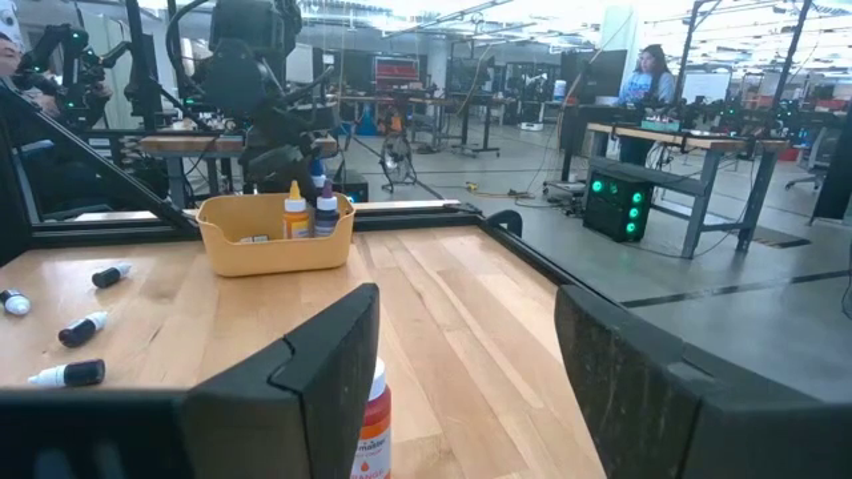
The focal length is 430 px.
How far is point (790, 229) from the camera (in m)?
3.929
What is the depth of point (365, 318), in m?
0.090
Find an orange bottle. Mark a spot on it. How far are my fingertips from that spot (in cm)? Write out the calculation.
Where the fingertips would meet: at (467, 310), depth ≈ 10.9 cm
Orange bottle: at (297, 220), depth ≈ 57.7 cm
Ahead = object depth - fingertip depth = 57.7 - 10.9 = 46.8 cm
Right of the fingertips ≈ -18.3 cm
Down from the fingertips ≈ -4.1 cm
Distance = sqrt(ahead^2 + right^2 + down^2) = sqrt(46.8^2 + (-18.3)^2 + (-4.1)^2) = 50.4 cm
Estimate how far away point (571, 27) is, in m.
4.543
